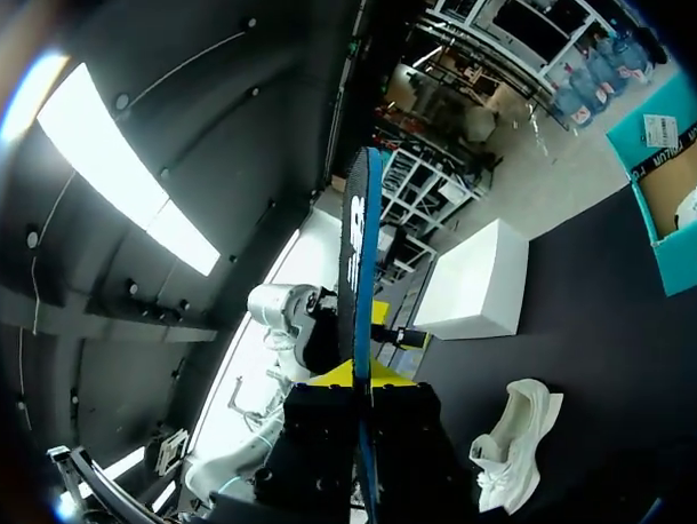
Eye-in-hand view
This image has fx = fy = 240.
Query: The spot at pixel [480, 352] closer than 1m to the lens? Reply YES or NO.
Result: YES.
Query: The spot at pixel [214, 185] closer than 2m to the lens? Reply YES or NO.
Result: NO.
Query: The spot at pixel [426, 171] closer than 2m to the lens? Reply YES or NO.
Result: NO.
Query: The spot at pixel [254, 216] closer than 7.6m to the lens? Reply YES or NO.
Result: YES.
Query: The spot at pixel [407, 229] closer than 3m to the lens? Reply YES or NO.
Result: NO.
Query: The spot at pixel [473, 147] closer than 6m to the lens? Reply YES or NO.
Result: YES.
